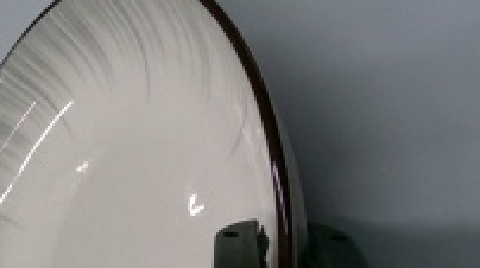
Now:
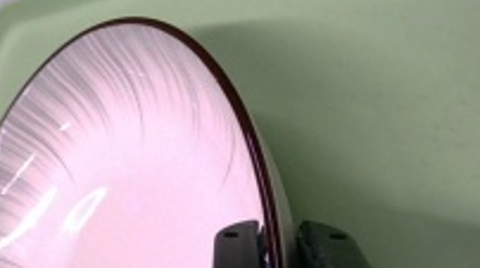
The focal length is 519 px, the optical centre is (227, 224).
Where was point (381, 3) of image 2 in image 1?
out of view
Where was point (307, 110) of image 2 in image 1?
out of view
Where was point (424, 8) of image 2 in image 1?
out of view
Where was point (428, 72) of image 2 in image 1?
out of view
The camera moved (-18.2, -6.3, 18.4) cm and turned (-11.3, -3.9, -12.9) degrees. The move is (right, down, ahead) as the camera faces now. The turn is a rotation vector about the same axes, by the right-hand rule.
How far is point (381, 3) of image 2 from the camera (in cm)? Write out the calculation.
Same point in image 1: out of view, so can't triangulate
Depth ≈ 12.3 cm
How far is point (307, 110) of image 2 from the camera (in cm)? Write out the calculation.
Same point in image 1: out of view, so can't triangulate
Depth ≈ 13.4 cm
